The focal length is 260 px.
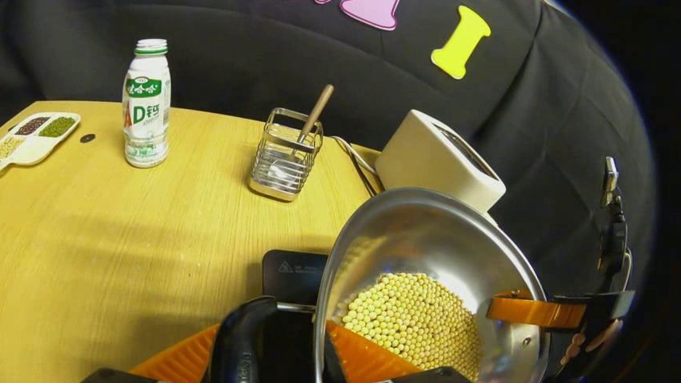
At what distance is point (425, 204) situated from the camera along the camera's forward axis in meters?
0.224

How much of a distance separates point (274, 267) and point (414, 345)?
0.482ft

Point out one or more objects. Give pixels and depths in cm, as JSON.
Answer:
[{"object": "wooden stick", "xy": [317, 111], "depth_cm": 35.9}, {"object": "round pale-wood bench", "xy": [84, 252], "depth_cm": 15.1}, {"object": "white drink bottle", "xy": [145, 104], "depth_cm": 21.8}]

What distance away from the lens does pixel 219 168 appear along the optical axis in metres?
0.345

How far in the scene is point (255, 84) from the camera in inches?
20.35

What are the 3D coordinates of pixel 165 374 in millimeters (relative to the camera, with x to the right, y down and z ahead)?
(-59, 78, 53)

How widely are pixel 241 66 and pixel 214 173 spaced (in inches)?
12.89

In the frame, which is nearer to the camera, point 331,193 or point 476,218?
point 476,218

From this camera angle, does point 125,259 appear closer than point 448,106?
Yes

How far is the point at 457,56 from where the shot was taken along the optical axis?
2.005 ft

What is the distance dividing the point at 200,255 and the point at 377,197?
0.187m

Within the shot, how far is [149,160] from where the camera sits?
273 millimetres

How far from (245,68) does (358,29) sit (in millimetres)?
292

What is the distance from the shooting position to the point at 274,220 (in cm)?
31.0

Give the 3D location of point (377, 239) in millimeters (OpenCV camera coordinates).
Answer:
(33, 45, 212)

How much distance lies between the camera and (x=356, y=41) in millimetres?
523

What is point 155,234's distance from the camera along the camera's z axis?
0.216 m

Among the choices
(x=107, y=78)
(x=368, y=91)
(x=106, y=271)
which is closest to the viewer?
(x=106, y=271)
